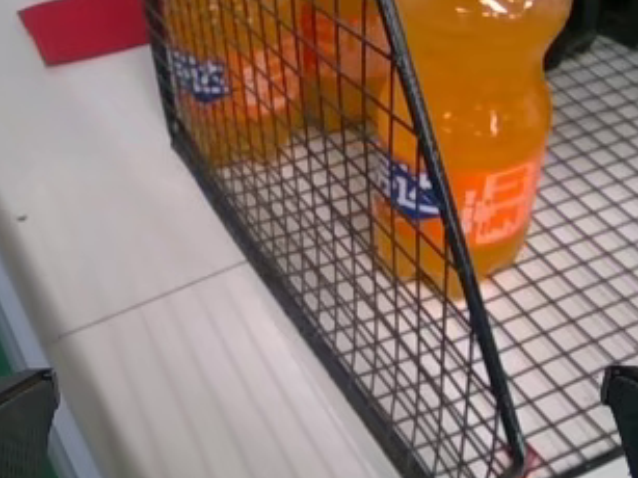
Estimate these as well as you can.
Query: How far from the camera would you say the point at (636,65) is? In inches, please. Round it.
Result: The point at (636,65) sits about 18 inches away.
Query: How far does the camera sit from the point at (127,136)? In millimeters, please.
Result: 426 millimeters.
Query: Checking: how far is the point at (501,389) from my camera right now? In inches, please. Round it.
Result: Approximately 8 inches.
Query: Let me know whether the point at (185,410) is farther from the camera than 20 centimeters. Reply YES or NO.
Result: YES
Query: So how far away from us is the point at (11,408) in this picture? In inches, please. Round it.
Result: I'd estimate 3 inches.
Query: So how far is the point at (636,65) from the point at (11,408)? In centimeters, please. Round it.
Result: I'd say 44 centimeters.
